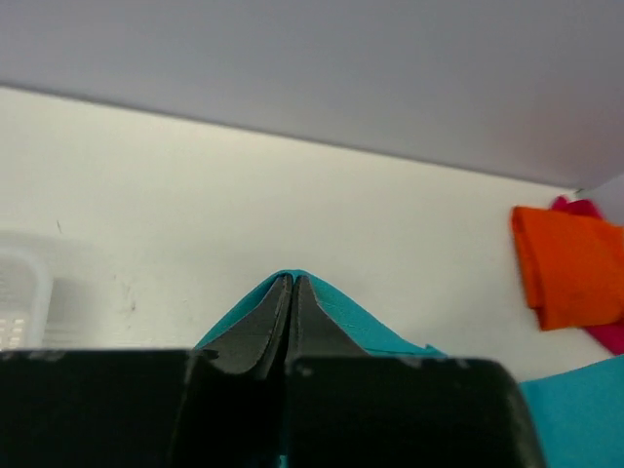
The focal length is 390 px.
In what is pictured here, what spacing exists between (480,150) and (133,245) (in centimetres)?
57.3

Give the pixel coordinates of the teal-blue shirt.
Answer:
(343, 318)

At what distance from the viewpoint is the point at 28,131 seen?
49.4 cm

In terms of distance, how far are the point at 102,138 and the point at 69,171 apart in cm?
6.4

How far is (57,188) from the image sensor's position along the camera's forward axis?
477 millimetres

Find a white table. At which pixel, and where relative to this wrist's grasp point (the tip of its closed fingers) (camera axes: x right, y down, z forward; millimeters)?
[292,186], offset (-23, -96, 439)

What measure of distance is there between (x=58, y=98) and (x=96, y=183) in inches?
5.59

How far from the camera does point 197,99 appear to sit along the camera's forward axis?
530 millimetres

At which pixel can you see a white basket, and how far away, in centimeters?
(21, 293), 40.1 centimeters

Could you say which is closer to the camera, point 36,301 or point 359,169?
point 36,301

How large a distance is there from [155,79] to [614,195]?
0.875 m

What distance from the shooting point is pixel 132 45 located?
0.439 meters

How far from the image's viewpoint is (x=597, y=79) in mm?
506

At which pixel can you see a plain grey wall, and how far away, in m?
[312,59], 0.465 m

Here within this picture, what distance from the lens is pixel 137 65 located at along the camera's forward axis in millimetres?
469

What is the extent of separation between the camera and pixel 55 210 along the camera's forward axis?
46.7 centimetres

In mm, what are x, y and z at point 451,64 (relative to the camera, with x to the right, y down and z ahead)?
(178, -217, 476)

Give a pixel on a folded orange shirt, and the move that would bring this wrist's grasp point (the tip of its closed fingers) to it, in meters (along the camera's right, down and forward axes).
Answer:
(565, 265), offset (0.434, 0.029, 0.486)

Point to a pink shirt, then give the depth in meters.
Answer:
(602, 336), 0.649 meters

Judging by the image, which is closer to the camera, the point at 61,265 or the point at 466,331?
the point at 61,265

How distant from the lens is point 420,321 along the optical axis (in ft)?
1.860

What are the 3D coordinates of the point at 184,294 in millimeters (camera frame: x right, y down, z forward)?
(-156, 70, 477)

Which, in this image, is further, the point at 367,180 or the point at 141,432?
the point at 367,180
